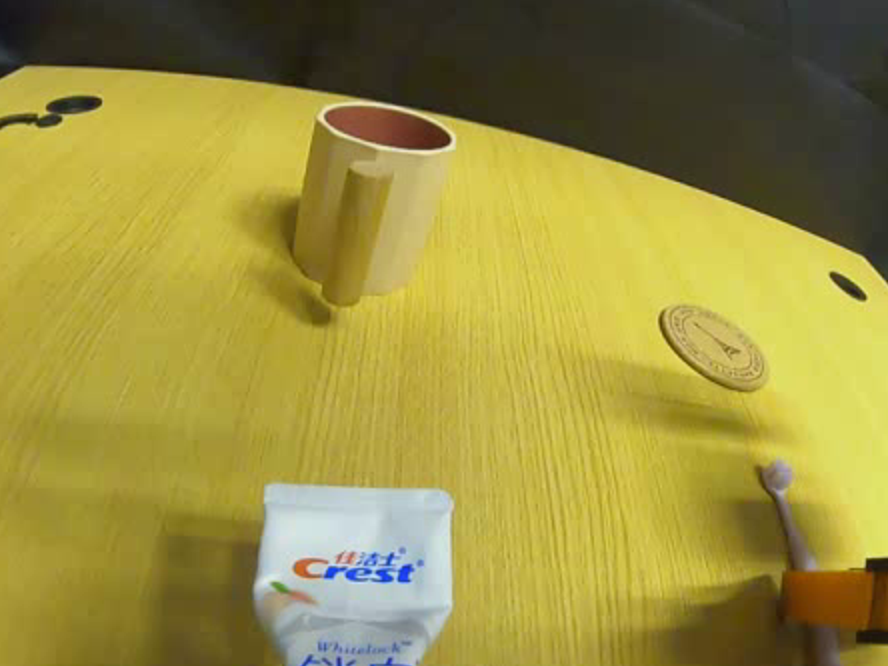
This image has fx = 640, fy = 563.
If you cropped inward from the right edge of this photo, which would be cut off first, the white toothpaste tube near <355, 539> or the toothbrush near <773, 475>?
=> the toothbrush
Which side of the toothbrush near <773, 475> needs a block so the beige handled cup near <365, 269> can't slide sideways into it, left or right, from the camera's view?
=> left
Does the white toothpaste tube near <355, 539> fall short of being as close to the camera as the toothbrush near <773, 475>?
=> no
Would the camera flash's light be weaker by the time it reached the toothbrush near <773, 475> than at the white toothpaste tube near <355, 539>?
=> yes
